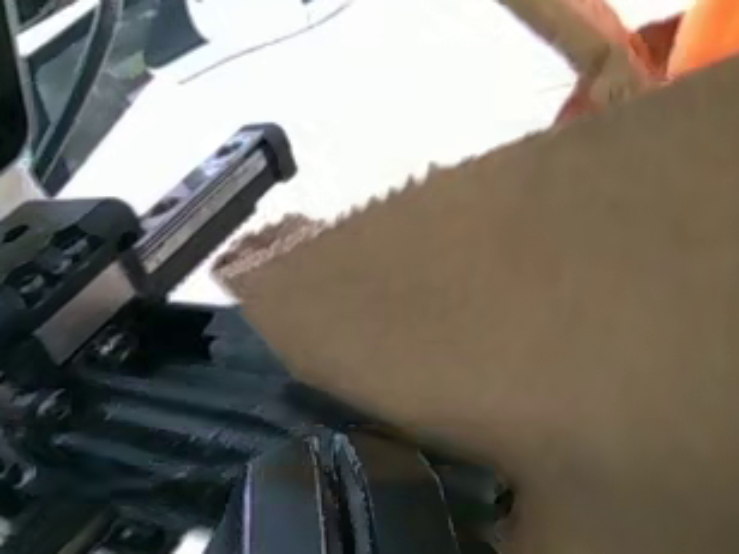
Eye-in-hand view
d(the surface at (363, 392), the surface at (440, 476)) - 16 mm
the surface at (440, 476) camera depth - 90 mm
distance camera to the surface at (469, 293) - 87 mm
